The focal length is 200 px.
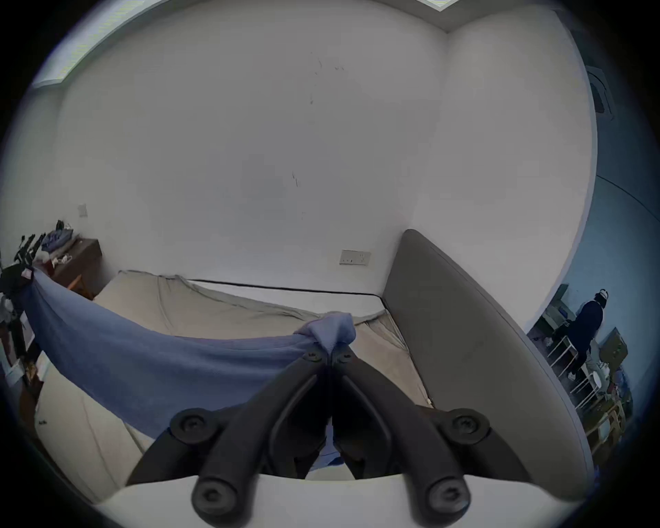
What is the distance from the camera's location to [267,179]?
85.4 cm

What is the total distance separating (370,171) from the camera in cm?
88.4

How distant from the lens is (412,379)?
2.470 ft

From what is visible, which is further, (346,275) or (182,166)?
(346,275)

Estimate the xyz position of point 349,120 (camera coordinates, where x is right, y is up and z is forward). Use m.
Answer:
(0.090, 0.666, 0.743)

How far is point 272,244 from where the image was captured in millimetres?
1034

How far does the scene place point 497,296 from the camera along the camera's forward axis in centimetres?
50.0

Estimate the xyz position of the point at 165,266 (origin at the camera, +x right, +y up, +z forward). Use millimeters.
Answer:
(-1093, -16, 1002)

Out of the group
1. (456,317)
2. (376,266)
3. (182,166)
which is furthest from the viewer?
(376,266)

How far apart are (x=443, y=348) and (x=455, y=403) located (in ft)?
0.754

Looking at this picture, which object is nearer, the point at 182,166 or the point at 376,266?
the point at 182,166

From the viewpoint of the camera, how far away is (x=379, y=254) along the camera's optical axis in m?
1.141

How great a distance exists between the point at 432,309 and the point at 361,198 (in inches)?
24.88

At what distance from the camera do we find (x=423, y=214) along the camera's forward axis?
98.3 centimetres

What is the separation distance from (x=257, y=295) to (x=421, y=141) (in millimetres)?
1242

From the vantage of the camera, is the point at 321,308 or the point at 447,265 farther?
the point at 321,308

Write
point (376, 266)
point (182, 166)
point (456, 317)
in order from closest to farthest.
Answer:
point (456, 317)
point (182, 166)
point (376, 266)

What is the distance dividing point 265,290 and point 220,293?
0.277 m

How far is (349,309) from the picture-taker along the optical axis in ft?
3.698

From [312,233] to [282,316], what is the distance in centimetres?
46.9

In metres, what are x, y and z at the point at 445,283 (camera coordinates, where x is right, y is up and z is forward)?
(0.467, -0.075, 0.700)

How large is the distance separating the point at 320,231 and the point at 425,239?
21.54 inches

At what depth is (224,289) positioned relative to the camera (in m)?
1.072
